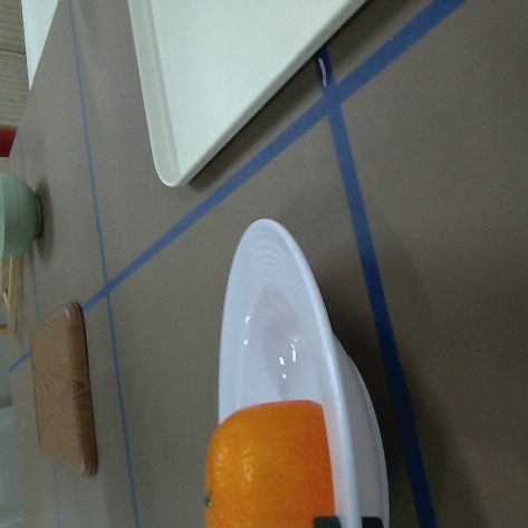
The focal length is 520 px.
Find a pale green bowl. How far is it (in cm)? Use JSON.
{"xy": [17, 218], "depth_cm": 77.5}
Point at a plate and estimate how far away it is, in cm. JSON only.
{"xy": [282, 354], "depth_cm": 27.0}
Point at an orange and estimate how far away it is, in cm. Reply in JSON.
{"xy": [270, 482], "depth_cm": 17.1}
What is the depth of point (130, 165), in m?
0.486
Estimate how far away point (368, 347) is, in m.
0.240
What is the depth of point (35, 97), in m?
0.811
